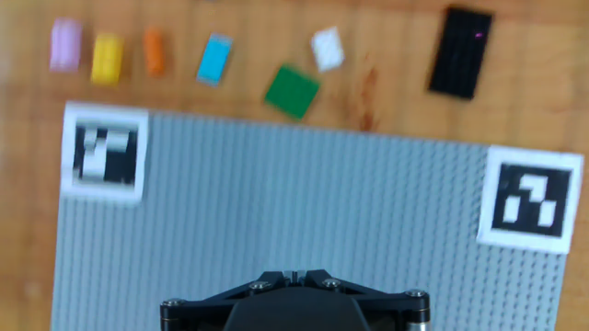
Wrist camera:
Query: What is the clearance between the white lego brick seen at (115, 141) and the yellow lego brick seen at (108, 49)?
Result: Roughly 3.5 cm.
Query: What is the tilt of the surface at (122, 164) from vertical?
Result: Roughly 90 deg.
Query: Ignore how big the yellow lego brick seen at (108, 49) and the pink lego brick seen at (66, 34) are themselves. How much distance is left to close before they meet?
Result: Roughly 1.3 cm.
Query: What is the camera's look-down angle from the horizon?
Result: Roughly 84 deg.
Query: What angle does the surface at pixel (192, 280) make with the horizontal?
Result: Roughly 1 deg.
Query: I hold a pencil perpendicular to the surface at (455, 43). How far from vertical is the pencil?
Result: Roughly 2 deg.
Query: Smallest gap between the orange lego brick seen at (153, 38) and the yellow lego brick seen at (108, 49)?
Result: Roughly 1.5 cm.
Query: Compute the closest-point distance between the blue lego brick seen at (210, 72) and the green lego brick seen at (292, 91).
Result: Roughly 3.6 cm.
